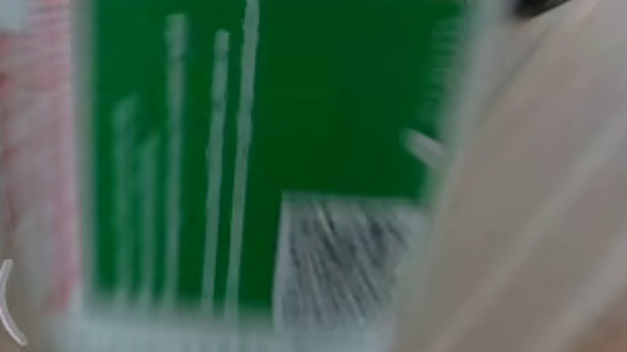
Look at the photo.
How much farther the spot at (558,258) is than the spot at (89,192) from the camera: 19.1 cm.
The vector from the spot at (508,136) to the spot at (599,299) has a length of 6.6 cm.
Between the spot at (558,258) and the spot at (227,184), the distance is 21.3 cm.
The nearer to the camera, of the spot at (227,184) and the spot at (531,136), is the spot at (227,184).
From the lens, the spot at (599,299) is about 25.2 cm away.
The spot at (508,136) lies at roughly 24.5 cm from the camera.
